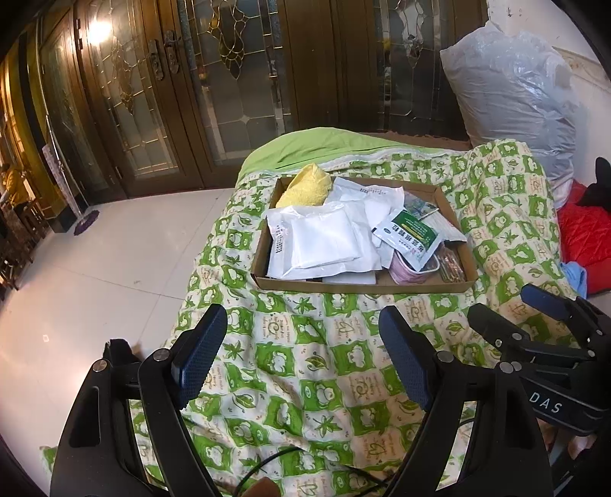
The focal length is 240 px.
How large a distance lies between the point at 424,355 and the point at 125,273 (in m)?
1.291

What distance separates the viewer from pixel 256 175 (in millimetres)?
486

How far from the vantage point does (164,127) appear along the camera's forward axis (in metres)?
1.102

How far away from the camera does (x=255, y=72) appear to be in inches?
34.51

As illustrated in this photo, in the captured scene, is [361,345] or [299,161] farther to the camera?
[299,161]

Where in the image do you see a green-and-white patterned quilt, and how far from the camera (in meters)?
(306, 367), 0.229 meters

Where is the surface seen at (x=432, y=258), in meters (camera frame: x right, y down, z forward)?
(0.178, 0.014, 0.285)

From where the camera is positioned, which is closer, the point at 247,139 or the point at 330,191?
the point at 330,191

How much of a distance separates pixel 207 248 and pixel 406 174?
0.385 metres

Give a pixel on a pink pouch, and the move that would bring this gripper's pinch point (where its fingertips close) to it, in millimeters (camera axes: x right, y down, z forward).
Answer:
(407,272), offset (130, -6, 139)

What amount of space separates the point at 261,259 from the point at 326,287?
89 millimetres

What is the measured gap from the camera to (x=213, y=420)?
0.181 metres

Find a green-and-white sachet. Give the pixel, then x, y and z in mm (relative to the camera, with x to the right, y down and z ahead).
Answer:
(411, 235), at (138, -16, 276)

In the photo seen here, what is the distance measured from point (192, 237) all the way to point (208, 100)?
739 millimetres

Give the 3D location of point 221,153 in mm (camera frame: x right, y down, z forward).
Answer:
(-473, -551, 1232)

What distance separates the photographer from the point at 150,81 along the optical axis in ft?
2.856

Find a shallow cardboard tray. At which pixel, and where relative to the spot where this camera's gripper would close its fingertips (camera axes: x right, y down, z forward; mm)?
[363,288], offset (74, 13, 143)

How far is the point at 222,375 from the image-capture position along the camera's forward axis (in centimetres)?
21.6

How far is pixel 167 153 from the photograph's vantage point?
4.082 feet

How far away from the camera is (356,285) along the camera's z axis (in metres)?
0.270

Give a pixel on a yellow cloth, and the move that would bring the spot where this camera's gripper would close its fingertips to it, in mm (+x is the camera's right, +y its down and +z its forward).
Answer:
(306, 185), offset (6, -125, 201)
